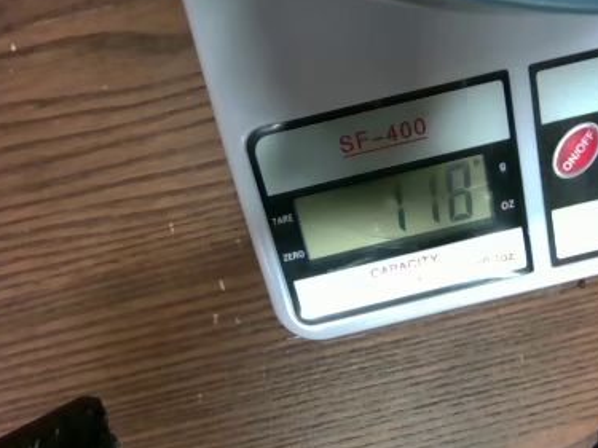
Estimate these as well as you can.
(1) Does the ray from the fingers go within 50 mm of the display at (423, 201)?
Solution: yes
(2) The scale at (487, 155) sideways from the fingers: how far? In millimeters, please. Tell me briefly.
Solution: About 32 mm to the right, I think.
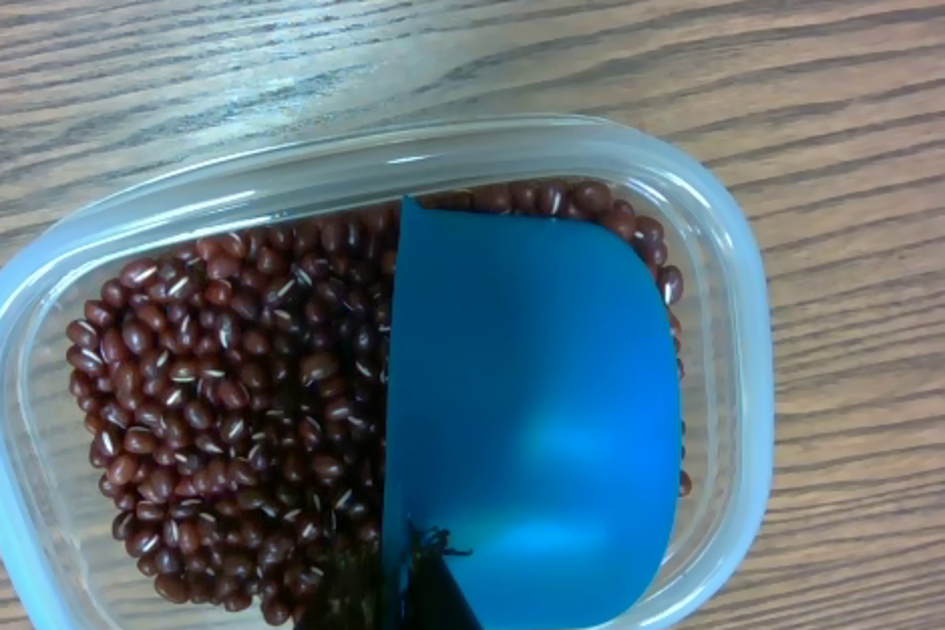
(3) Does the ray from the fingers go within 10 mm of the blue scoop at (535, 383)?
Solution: no
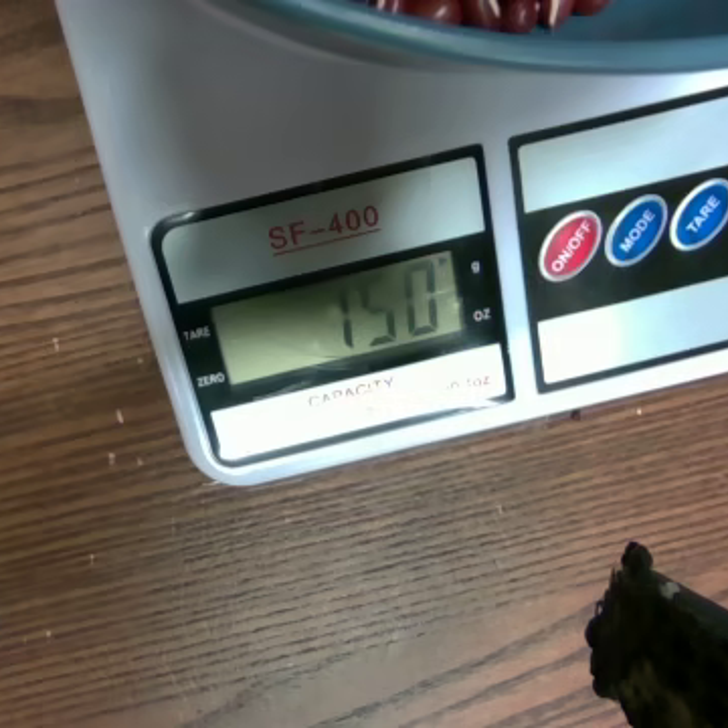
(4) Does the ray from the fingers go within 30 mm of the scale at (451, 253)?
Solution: no
